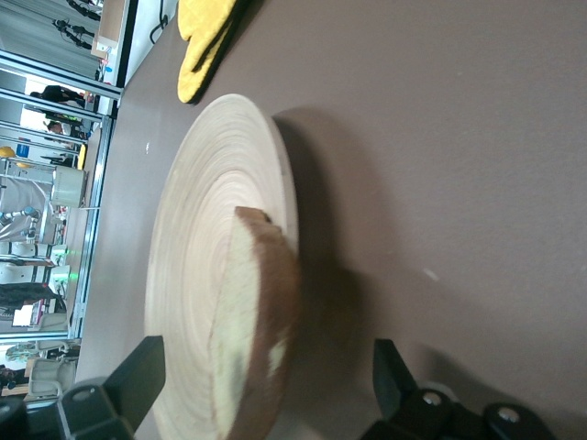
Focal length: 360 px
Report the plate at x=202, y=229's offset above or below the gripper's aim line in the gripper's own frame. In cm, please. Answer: up by 2.8 cm
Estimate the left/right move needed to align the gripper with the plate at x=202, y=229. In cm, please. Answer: left by 8.3 cm
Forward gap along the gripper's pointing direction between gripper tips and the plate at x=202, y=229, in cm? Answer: around 20.7 cm
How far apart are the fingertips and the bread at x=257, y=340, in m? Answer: around 0.023 m
